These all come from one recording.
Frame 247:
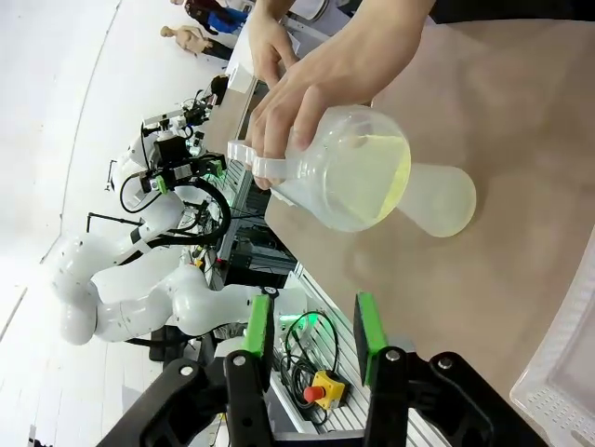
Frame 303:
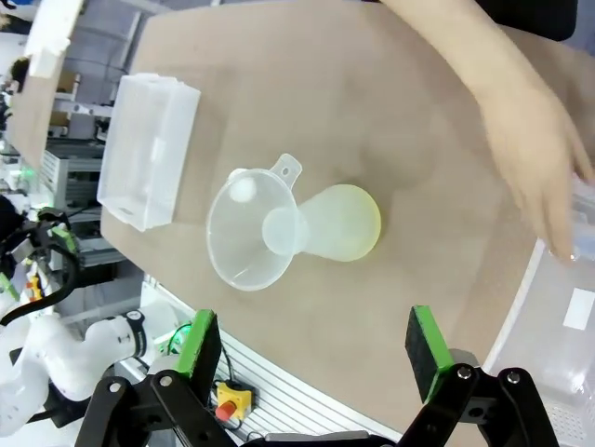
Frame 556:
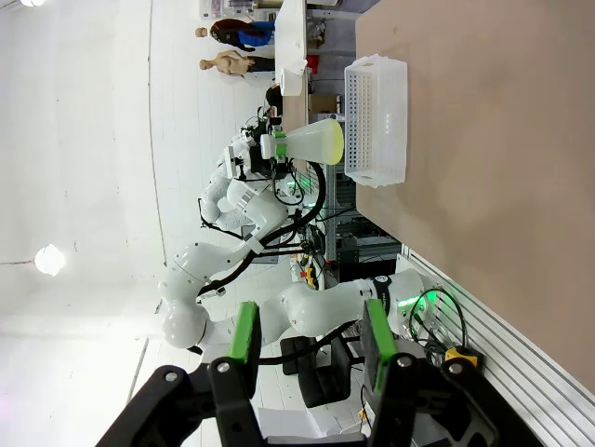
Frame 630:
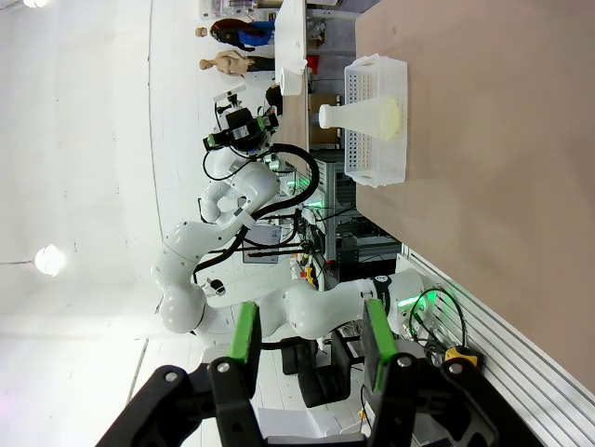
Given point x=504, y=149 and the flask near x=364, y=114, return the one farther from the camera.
flask near x=364, y=114
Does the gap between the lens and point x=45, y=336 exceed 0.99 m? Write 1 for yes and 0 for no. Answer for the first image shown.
1
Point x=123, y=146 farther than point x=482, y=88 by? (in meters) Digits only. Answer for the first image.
3.541
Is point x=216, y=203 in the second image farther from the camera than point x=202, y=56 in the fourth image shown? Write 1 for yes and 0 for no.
0
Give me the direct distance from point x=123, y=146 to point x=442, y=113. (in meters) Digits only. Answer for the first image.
4.418
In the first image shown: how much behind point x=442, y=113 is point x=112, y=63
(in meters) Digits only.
2.989
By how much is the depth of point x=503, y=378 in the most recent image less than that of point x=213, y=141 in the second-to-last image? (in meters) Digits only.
3.793
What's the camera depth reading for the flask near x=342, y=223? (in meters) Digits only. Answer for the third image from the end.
0.379
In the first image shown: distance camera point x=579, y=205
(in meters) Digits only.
0.285
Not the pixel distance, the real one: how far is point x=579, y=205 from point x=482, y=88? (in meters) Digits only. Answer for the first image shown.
0.242
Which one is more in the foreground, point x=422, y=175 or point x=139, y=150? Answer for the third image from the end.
point x=422, y=175
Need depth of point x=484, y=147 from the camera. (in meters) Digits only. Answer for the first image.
0.421
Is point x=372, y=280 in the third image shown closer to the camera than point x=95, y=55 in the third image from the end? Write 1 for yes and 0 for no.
1
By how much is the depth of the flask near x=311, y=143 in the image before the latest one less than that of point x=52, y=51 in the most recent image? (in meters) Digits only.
2.565
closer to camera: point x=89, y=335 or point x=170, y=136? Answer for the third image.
point x=89, y=335
